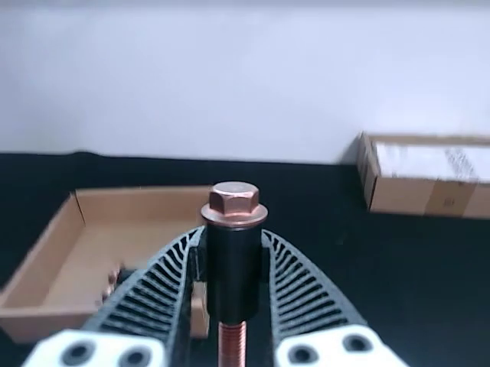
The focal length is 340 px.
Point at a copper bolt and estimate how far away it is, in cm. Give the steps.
Location: (232, 336)
Opposite edges: (218, 344), (245, 344)
Span in the image = 245 − 218 = 27 px
True span ≈ 1.0 cm
Depth = focal length × true span / span in the image = 340 × 1.0 / 27 = 12.6 cm
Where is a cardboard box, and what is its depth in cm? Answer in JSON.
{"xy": [101, 229], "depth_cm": 39.2}
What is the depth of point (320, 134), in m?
0.480
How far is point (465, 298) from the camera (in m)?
0.305
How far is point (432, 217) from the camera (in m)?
0.397
